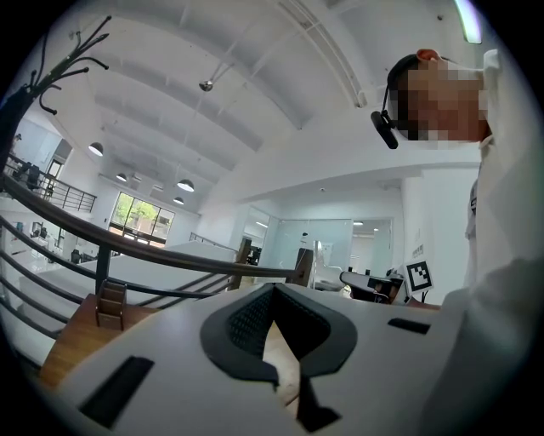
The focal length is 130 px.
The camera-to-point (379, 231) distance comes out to 8.9 ft.
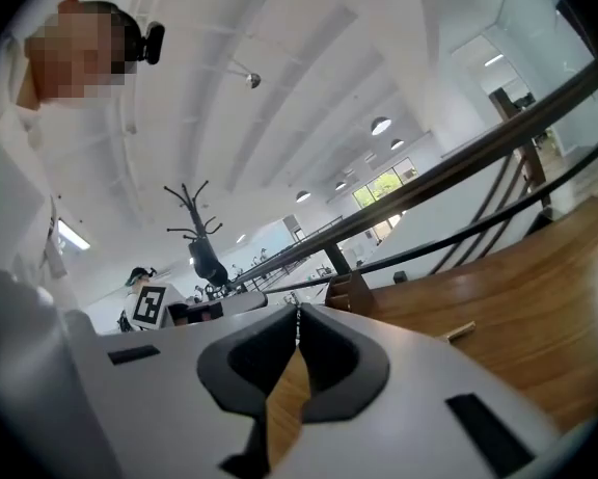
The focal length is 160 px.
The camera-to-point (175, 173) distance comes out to 9.4 ft.
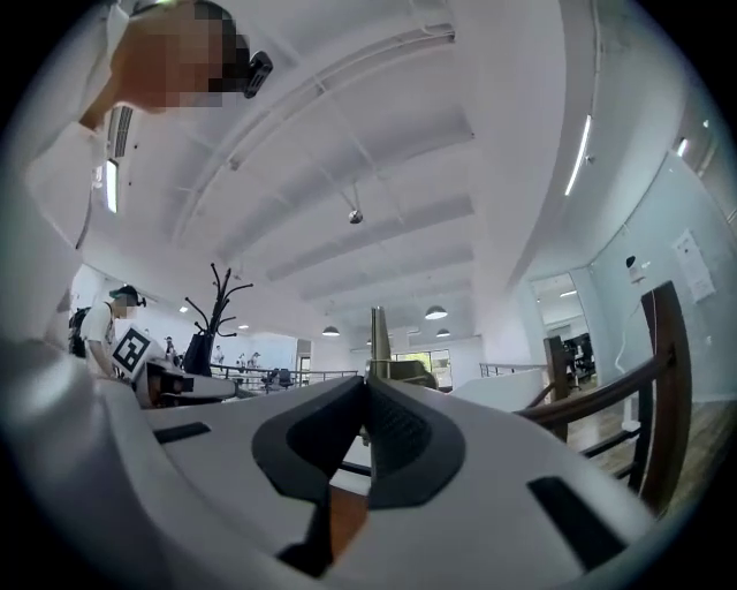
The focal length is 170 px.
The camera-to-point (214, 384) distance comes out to 0.6 ft.
